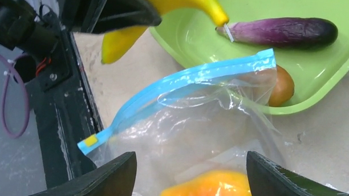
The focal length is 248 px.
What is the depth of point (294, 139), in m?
0.32
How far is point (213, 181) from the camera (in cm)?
28.4
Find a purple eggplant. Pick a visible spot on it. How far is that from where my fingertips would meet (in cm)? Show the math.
Where the fingertips would meet: at (189, 154), depth ≈ 14.6 cm
Purple eggplant: at (283, 31), depth ≈ 33.2 cm
Forward = object depth - fingertip depth = 33.2 - 14.6 = 18.6 cm
Right of the fingertips ≈ 12.3 cm
Down from the fingertips ≈ -11.9 cm
Distance = sqrt(forward^2 + right^2 + down^2) = sqrt(18.6^2 + 12.3^2 + (-11.9)^2) = 25.3 cm
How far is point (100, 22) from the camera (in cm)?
21.8
